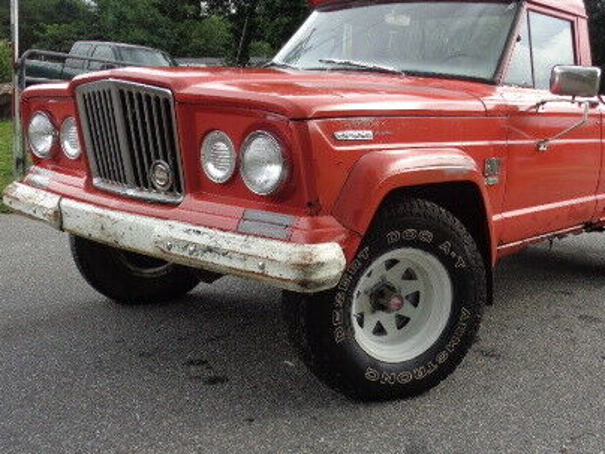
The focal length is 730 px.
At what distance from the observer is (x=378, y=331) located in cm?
308

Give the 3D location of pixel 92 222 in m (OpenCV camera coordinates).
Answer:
(-0.87, -0.02, 3.07)

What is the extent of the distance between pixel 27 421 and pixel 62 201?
0.95m

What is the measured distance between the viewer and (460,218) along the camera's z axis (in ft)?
10.7

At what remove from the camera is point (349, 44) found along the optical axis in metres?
4.06

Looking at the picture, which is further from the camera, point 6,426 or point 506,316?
point 506,316

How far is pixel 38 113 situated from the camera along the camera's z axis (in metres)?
3.71

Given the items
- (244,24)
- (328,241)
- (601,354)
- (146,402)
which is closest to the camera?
(328,241)

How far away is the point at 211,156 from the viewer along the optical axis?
2.75 m

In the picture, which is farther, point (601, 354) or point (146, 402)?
point (601, 354)

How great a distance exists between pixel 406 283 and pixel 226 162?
3.08 ft

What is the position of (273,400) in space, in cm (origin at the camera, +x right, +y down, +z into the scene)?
(-12, 70, 300)

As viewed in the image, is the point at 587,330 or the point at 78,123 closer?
the point at 78,123

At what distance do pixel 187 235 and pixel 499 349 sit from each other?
6.07 ft

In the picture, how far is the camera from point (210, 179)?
2758 mm

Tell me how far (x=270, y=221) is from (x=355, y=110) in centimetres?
50

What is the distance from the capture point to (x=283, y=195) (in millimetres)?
2577

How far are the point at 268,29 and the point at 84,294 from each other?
25.3m

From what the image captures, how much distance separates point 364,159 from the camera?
2631mm

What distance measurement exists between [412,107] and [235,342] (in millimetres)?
1536

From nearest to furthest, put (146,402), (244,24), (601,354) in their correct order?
(146,402), (601,354), (244,24)

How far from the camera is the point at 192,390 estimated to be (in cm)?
310

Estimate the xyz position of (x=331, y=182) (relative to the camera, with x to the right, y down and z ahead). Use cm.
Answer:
(10, -16, 254)
